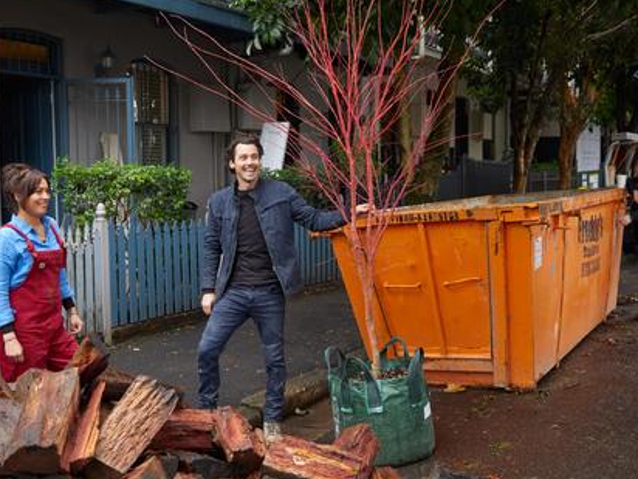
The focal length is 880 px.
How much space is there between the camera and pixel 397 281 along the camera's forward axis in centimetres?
639

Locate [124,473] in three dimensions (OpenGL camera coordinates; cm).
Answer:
(-69, -83, -316)

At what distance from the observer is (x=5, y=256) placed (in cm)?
453

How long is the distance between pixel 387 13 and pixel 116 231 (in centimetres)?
320

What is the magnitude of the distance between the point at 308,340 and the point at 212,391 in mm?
3099

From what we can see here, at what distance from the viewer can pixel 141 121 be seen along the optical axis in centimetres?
1236

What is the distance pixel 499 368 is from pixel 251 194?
2339 millimetres

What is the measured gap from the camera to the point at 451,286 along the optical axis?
6.22 m

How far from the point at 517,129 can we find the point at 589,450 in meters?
10.4

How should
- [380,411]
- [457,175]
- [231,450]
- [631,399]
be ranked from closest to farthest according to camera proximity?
[231,450]
[380,411]
[631,399]
[457,175]

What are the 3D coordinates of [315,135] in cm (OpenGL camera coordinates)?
(-6, 176, -1496)

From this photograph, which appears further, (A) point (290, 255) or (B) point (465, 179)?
(B) point (465, 179)

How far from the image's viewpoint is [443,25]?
351 inches

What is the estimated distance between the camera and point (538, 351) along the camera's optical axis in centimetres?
638

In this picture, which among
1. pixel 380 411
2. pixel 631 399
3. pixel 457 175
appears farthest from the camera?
pixel 457 175

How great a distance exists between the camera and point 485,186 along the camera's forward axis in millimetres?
17656

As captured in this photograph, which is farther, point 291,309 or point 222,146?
point 222,146

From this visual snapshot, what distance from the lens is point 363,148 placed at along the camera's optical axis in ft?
16.4

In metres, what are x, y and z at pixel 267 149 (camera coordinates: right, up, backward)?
(-0.75, 1.31, -12.88)

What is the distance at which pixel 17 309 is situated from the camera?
4.60m

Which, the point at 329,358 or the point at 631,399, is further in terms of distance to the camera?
the point at 631,399

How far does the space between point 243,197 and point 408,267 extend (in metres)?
1.53

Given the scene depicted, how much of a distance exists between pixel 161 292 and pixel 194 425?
527cm
